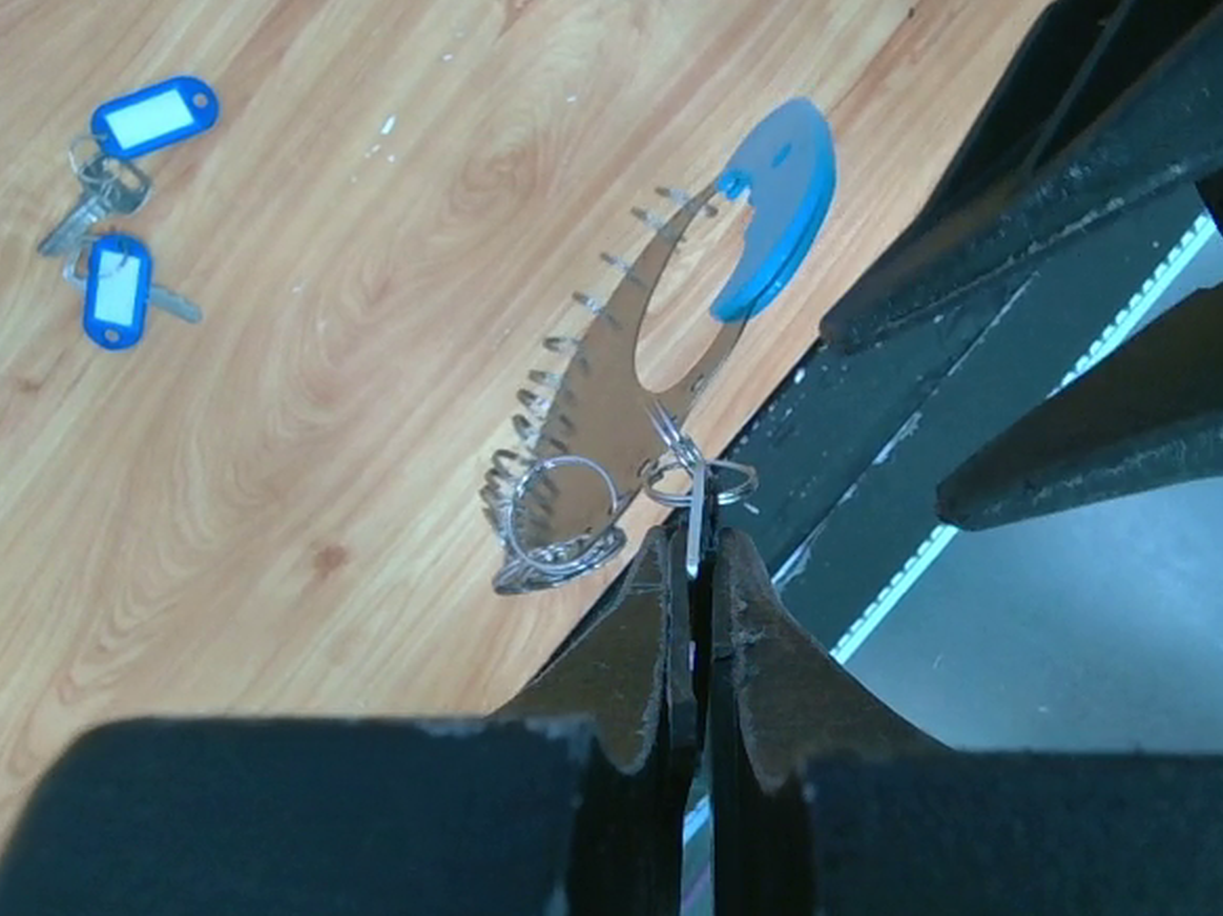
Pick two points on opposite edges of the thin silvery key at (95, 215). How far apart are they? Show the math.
Actual span ≈ 4.2 cm
Opposite edges: (77, 251), (126, 160)
Span in the image = sqrt((126 - 77)^2 + (251 - 160)^2) = 103 px
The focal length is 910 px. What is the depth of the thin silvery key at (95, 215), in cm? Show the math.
Distance from the camera = focal length * actual span / span in the image = 910 * 4.2 / 103 = 37.1 cm
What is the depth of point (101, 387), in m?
0.38
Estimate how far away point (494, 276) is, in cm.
41.0
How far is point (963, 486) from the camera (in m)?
0.16
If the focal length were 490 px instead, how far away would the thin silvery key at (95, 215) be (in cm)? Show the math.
Distance from the camera = focal length * actual span / span in the image = 490 * 4.2 / 103 = 20.0 cm
